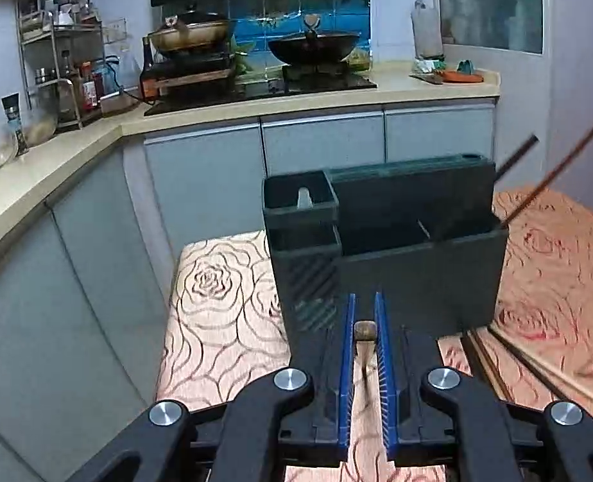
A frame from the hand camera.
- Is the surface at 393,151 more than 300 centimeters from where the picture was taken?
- no
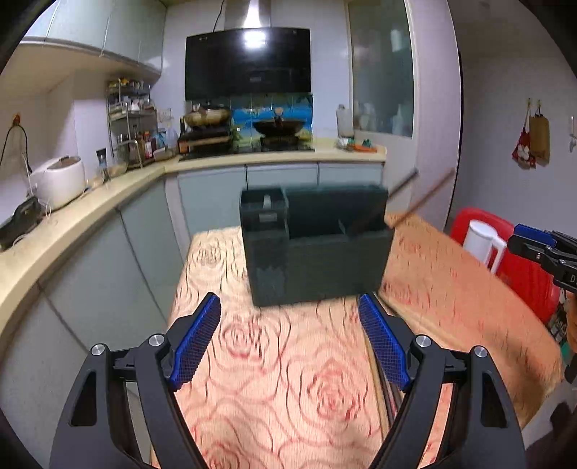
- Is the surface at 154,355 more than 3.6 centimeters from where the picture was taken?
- yes
